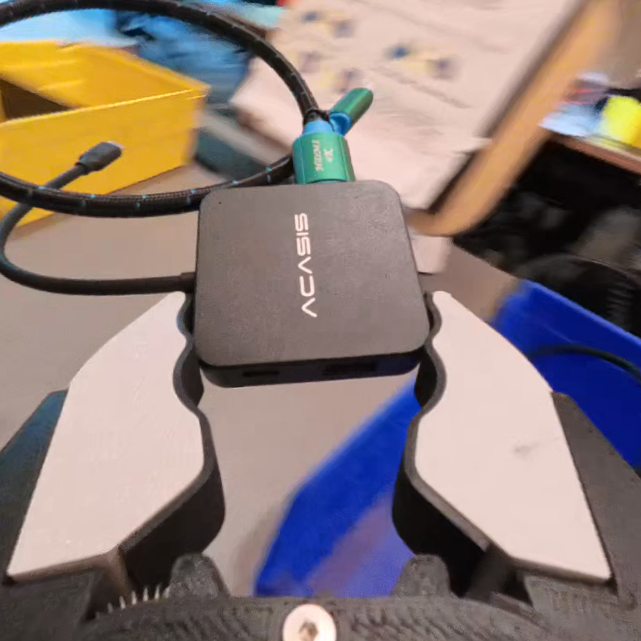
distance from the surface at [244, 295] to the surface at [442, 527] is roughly 72mm
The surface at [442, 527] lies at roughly 69mm from the camera.
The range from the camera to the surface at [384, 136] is 444mm.
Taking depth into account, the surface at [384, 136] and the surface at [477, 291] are 216mm apart.
